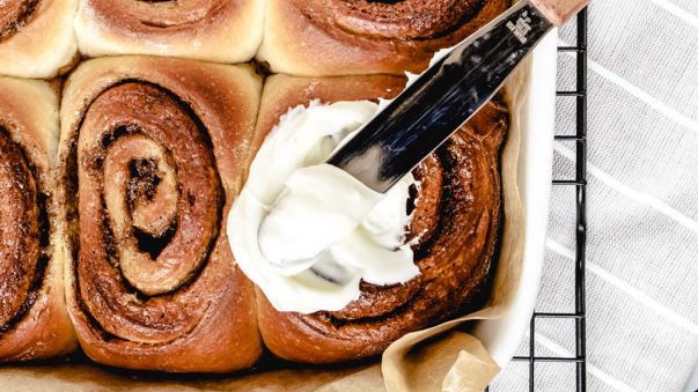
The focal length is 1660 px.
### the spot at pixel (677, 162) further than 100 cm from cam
no

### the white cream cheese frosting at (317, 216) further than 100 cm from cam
no

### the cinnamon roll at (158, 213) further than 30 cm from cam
yes

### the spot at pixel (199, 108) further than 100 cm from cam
no

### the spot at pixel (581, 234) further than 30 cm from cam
yes

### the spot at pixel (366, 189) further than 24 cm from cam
yes

